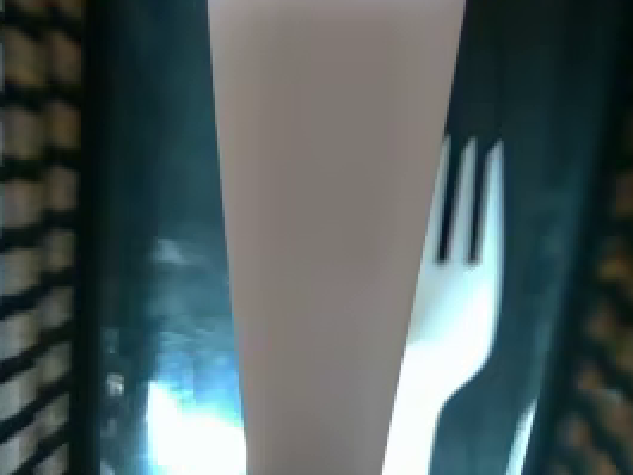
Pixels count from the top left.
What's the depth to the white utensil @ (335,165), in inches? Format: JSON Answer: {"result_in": 3.0}
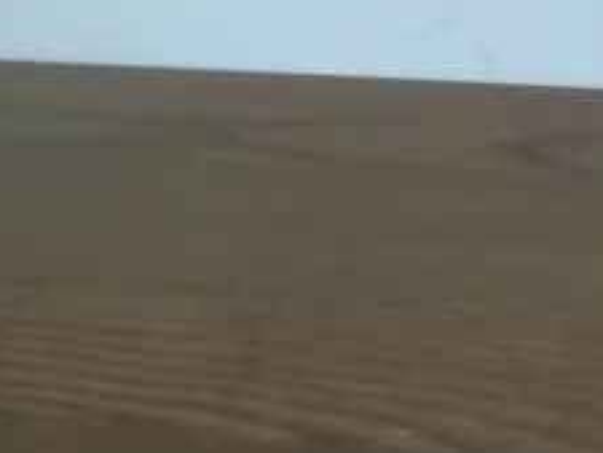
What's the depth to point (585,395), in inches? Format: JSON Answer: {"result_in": 13.4}
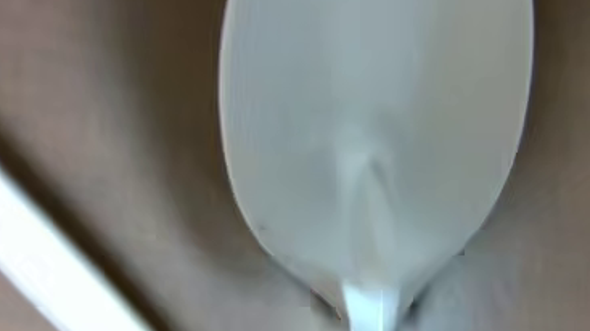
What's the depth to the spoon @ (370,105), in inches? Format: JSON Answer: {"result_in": 2.9}
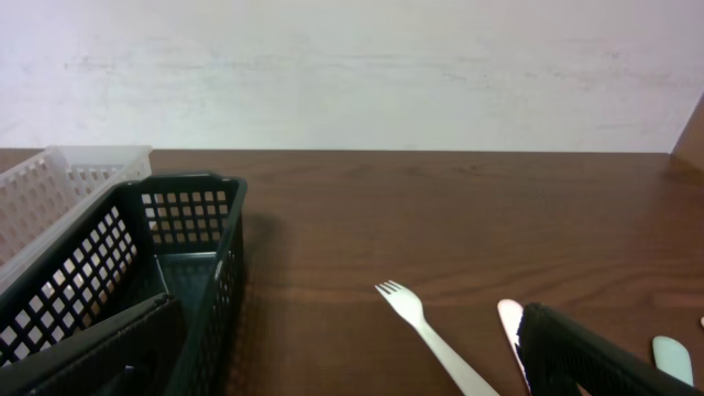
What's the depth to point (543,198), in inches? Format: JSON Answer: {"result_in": 19.1}
